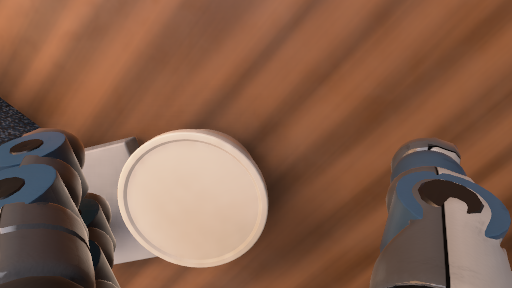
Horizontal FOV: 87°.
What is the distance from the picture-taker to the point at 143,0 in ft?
0.681

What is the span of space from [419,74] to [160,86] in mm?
210

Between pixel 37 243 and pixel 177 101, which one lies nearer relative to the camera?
pixel 37 243

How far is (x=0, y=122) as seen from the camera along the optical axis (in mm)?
217

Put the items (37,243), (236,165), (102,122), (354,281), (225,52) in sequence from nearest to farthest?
1. (37,243)
2. (236,165)
3. (225,52)
4. (102,122)
5. (354,281)

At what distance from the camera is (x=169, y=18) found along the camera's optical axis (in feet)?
0.691

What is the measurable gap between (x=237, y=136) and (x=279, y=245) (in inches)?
4.67

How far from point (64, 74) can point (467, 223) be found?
0.279 meters

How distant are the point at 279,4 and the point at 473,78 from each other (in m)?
0.163

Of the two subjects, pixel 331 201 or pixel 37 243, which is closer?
pixel 37 243

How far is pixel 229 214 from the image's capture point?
0.673 ft

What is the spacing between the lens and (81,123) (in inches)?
9.46

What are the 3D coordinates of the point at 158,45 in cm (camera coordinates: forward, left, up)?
(21.7, 7.8, 7.9)

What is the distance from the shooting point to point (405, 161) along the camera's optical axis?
3.89 inches

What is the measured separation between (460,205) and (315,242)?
211 millimetres

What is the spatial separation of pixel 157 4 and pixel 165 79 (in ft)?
0.185

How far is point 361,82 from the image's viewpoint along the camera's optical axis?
0.714 feet

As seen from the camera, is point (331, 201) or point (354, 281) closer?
point (331, 201)

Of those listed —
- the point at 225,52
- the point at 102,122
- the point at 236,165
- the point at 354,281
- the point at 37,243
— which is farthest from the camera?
the point at 354,281

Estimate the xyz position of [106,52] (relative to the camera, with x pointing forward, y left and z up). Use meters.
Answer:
(0.221, 0.122, 0.075)

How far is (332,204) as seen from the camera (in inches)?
9.91

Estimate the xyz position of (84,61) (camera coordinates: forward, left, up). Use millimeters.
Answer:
(224, 142, 68)

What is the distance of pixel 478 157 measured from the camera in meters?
0.231
